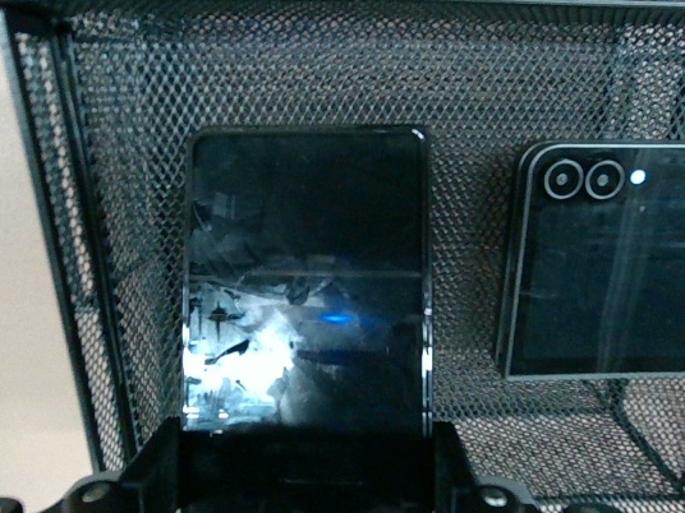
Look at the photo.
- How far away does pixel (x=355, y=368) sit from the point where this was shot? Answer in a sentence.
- Looking through the camera, pixel (x=355, y=368) is about 14.1 cm away.
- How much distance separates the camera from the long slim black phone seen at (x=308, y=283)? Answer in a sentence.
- The distance from the camera to the long slim black phone seen at (x=308, y=283) comes out to 14.3 cm.
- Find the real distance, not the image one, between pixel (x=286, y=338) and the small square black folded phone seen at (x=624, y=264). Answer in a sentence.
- The small square black folded phone seen at (x=624, y=264) lies at a distance from pixel (x=286, y=338) of about 11.1 cm.
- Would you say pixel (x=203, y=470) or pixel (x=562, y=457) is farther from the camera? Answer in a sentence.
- Between pixel (x=203, y=470) and pixel (x=562, y=457), the object deeper in the scene is pixel (x=562, y=457).
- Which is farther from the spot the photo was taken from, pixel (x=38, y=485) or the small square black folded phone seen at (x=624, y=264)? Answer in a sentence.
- As for pixel (x=38, y=485) and the small square black folded phone seen at (x=624, y=264), the farther away is pixel (x=38, y=485).
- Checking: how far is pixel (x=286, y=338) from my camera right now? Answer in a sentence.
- Pixel (x=286, y=338) is at a depth of 14.1 cm.
